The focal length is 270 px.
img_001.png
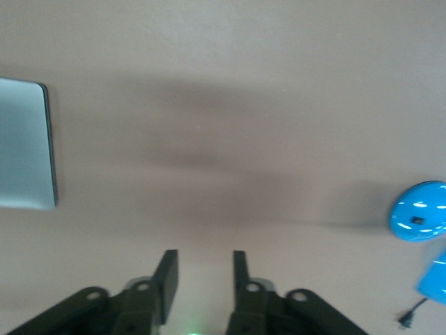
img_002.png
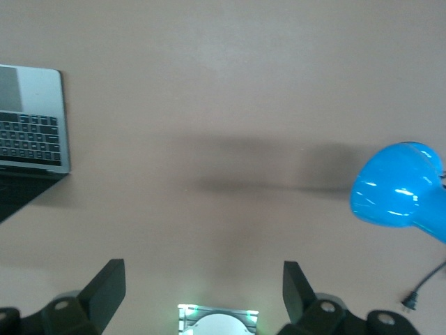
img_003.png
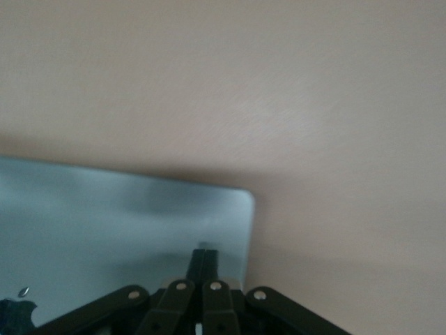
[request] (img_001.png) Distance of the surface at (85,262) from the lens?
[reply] 52 cm
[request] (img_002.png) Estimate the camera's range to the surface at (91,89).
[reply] 53 cm
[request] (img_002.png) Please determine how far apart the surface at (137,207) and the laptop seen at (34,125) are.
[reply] 27 cm
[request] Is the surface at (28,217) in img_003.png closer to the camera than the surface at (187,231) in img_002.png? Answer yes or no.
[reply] yes
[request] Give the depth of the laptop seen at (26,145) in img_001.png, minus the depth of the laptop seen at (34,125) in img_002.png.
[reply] -13 cm
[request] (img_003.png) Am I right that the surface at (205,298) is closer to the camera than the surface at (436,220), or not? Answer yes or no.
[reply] yes
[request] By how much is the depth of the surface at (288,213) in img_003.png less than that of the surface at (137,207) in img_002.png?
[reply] 41 cm
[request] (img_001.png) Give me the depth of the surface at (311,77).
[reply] 42 cm
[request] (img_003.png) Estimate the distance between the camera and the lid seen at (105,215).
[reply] 18 cm
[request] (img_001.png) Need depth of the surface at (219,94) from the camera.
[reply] 42 cm
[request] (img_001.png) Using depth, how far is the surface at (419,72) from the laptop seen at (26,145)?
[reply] 63 cm
